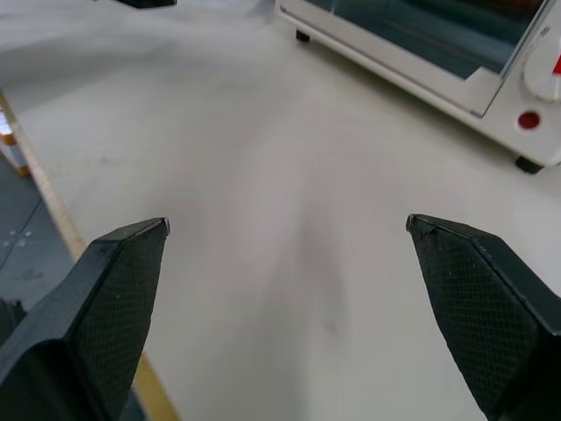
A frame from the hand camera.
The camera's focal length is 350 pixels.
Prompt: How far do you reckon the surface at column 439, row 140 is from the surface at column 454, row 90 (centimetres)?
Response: It comes to 4.2 centimetres.

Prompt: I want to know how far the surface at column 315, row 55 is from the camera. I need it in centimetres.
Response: About 41.4 centimetres from the camera.

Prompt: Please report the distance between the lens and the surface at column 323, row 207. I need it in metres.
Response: Approximately 0.223 metres.

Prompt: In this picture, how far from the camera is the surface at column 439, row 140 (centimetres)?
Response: About 30.2 centimetres from the camera.

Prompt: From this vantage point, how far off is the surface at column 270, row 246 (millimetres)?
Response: Around 195 millimetres.

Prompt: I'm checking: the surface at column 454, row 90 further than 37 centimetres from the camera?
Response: no

